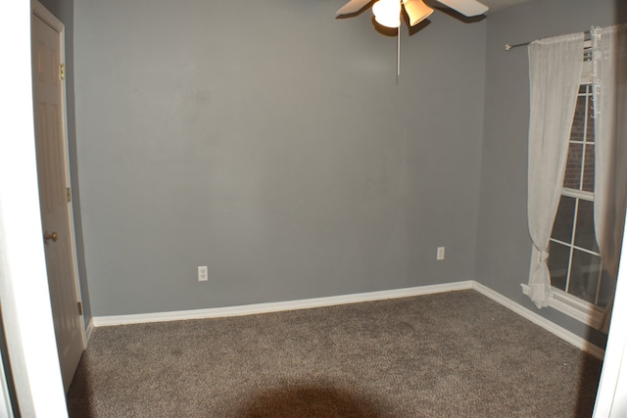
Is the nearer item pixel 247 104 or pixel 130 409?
pixel 130 409

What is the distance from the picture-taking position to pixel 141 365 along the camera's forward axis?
9.21ft

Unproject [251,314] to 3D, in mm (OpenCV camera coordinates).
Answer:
(-520, 885, 3572)

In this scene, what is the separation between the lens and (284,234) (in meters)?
3.57

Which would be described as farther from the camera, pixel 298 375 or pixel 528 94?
pixel 528 94

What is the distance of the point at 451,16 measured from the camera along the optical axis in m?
3.62

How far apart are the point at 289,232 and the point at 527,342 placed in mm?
1985

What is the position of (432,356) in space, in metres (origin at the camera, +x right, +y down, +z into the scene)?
(0.82, 1.02, 2.94)

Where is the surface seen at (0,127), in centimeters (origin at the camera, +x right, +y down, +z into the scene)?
(-38, -10, 52)

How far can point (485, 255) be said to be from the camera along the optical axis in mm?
3959

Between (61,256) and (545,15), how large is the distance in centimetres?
370

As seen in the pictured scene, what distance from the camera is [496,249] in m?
3.82

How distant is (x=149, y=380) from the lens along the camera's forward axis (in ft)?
8.70

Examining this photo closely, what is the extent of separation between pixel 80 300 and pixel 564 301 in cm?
350

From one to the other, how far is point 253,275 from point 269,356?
0.80 metres

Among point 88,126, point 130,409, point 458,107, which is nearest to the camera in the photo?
point 130,409

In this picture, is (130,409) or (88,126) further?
(88,126)

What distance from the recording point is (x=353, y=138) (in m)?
3.57

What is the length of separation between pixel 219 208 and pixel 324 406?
1688 mm

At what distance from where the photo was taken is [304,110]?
343 centimetres

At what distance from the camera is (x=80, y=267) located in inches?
121

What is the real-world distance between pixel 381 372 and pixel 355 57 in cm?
240

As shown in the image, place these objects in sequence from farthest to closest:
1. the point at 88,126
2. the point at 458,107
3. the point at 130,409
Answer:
the point at 458,107 → the point at 88,126 → the point at 130,409
